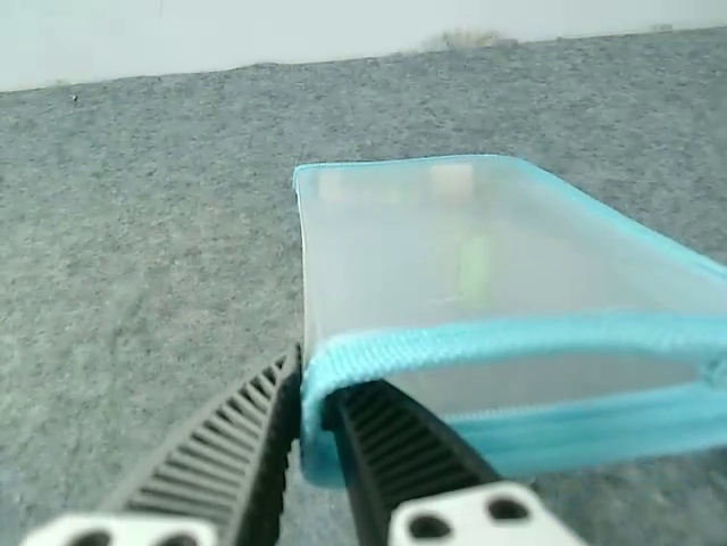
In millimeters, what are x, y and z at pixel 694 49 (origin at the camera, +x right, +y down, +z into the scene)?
(240, -162, 368)

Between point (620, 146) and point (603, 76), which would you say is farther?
point (603, 76)

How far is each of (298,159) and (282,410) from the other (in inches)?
9.86

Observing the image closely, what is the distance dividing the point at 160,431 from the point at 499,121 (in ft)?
0.89

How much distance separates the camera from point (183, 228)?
0.30 metres

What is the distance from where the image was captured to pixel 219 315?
0.840 feet

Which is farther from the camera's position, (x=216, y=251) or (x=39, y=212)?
(x=39, y=212)

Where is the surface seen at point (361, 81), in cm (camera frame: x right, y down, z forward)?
(0.0, -14.6, 38.8)

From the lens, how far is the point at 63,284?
281 mm

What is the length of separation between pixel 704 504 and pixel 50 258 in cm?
33.3

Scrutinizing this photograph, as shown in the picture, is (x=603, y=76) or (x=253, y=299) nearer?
(x=253, y=299)

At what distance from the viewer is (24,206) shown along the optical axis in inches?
13.02

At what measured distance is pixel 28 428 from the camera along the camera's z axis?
226 mm

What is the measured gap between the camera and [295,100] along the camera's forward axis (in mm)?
380

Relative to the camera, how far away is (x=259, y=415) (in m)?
0.10

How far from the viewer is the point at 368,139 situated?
13.37 inches

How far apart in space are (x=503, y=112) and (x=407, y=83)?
78 millimetres

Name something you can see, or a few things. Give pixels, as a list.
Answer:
- pouch [478, 263]
